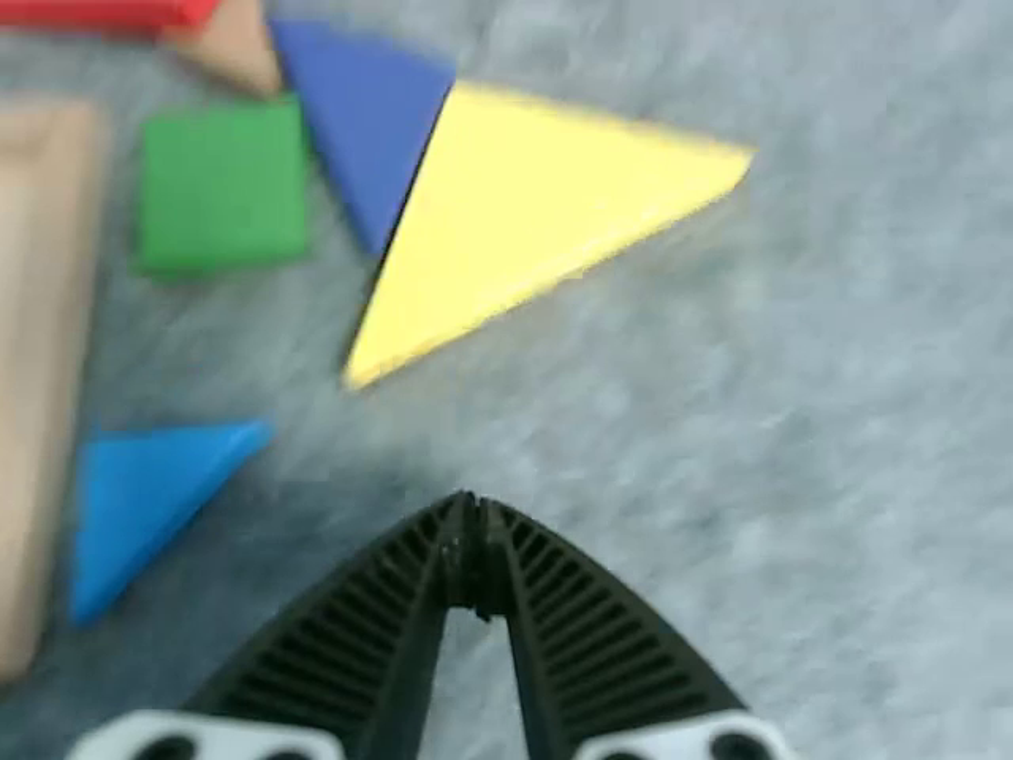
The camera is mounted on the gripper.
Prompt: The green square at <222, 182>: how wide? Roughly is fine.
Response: Best guess: 0.04 m.

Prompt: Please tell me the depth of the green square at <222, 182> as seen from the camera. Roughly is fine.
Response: 0.16 m from the camera.

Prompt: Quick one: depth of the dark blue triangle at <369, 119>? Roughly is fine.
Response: Maybe 0.16 m.

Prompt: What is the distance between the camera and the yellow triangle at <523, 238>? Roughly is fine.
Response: Depth: 0.16 m.

